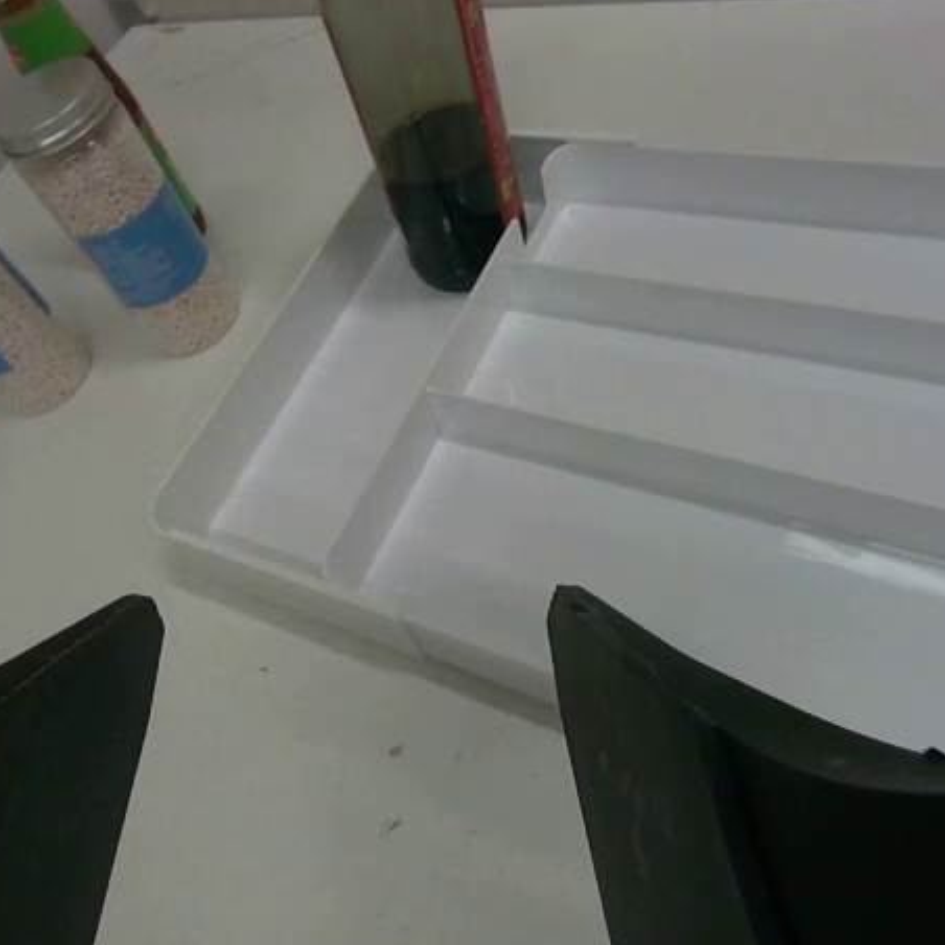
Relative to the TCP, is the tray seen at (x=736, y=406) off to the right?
yes
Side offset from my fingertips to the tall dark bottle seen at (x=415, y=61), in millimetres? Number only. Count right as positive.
21
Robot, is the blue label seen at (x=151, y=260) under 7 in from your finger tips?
no
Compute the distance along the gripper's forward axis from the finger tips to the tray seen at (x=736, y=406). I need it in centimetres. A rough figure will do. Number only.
17
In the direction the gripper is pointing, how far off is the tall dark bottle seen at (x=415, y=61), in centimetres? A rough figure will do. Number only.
27
